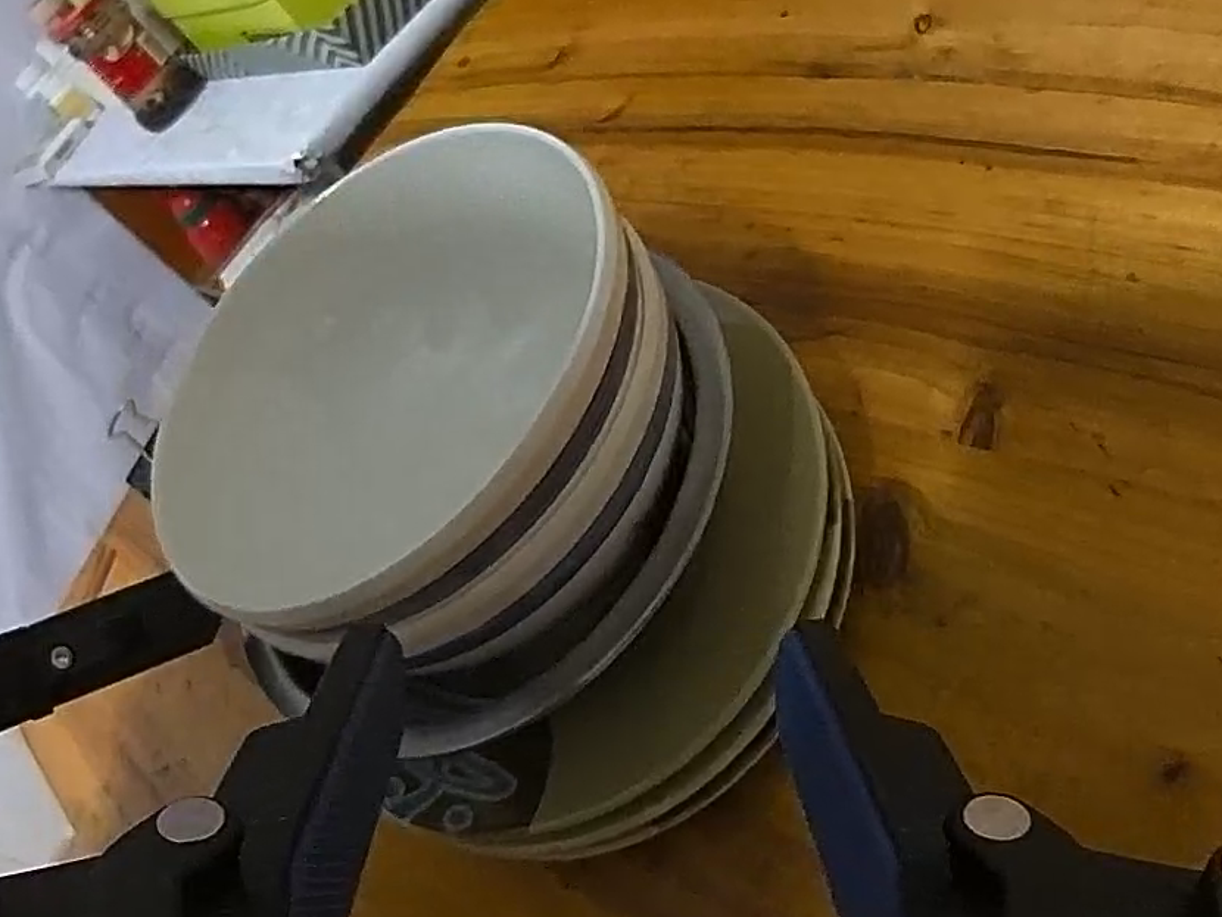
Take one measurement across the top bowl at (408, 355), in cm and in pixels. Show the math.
Actual size ≈ 10.6 cm
Opposite edges: (196, 594), (582, 159)
Size in pixels = √((582 − 196)² + (594 − 159)²) = 582 px
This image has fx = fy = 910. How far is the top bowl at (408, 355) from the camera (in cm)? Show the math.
Depth = focal length × actual size / size in pixels = 910 × 10.6 / 582 = 16.6 cm
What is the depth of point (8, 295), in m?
0.982
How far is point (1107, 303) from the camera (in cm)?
20.0
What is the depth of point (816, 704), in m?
0.101
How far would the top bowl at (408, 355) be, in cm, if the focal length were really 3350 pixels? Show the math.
Depth = focal length × actual size / size in pixels = 3350 × 10.6 / 582 = 61.0 cm
